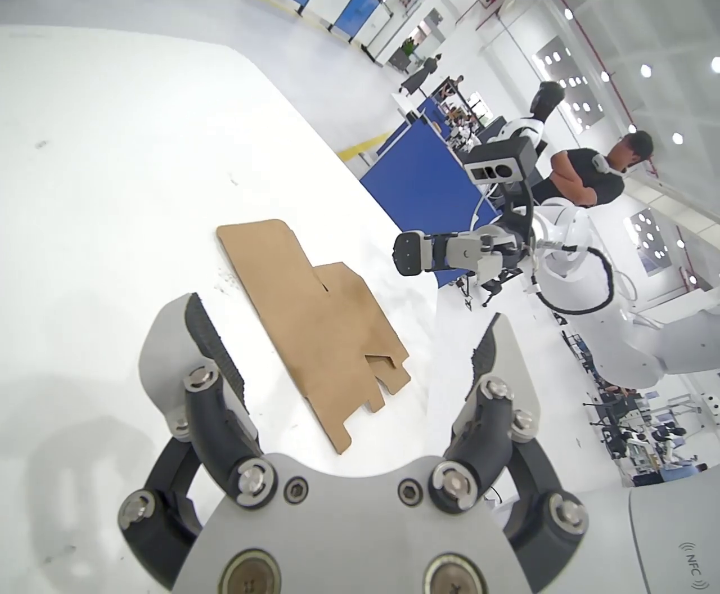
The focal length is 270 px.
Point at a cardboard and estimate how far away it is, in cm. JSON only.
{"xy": [333, 339], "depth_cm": 28.4}
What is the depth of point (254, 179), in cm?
32.5
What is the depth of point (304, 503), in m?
0.06
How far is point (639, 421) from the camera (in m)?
4.10
